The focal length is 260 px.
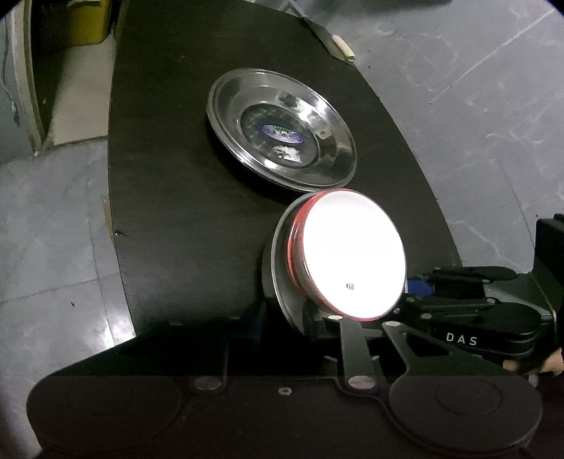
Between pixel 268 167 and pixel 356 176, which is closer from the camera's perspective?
pixel 268 167

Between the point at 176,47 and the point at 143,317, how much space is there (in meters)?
0.319

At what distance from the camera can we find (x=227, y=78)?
0.223 metres

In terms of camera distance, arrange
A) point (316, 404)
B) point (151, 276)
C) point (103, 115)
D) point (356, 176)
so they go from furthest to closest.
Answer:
point (103, 115), point (356, 176), point (151, 276), point (316, 404)

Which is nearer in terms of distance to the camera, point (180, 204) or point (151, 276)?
point (151, 276)

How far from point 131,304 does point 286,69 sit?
0.373 m

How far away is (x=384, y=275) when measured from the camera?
165 millimetres

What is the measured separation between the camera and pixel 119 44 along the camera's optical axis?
207 mm

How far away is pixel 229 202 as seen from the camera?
0.215 m

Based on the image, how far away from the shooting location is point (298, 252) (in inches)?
5.74

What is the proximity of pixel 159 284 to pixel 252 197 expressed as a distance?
0.110 meters

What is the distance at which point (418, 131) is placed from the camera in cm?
42.6

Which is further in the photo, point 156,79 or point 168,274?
point 156,79

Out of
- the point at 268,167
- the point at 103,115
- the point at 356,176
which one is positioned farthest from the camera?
the point at 103,115

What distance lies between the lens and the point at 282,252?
15.5 cm

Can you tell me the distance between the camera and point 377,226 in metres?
0.174

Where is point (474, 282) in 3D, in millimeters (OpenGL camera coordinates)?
(160, -34, -180)

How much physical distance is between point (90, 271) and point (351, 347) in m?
0.956

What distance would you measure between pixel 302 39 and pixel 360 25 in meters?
0.170

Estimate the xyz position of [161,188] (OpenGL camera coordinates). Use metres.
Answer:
(-0.097, 0.042, -0.189)

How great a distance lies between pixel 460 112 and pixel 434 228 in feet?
0.718

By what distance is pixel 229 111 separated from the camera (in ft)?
0.744

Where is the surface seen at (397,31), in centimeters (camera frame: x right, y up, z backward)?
(23.3, 43.8, -38.0)
